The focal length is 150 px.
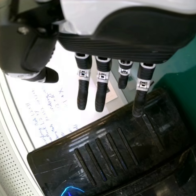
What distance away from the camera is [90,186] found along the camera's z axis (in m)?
0.21

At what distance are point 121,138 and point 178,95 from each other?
111 mm

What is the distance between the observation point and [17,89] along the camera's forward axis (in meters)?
0.71

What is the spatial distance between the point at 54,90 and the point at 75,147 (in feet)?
1.77

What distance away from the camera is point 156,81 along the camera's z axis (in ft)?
0.90

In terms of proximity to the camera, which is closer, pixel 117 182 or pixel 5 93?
pixel 117 182

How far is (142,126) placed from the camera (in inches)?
8.49

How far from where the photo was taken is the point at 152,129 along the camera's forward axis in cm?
21.3

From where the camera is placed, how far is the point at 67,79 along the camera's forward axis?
72.1cm

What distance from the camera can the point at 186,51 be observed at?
6.00 inches

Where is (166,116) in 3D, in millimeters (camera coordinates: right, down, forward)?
(103, 28, 214)

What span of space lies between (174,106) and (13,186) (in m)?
0.81

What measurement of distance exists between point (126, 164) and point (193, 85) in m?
0.14

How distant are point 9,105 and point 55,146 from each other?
1.912 ft

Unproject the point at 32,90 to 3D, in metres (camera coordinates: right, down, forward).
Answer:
(-0.320, -0.034, 0.716)

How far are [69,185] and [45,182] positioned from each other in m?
0.04

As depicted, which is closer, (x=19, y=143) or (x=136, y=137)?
(x=136, y=137)

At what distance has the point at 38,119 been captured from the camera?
2.311ft

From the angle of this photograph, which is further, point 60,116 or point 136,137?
point 60,116

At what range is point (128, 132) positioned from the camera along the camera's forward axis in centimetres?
21.6

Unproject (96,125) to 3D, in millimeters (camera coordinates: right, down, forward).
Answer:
(-3, 41, 227)
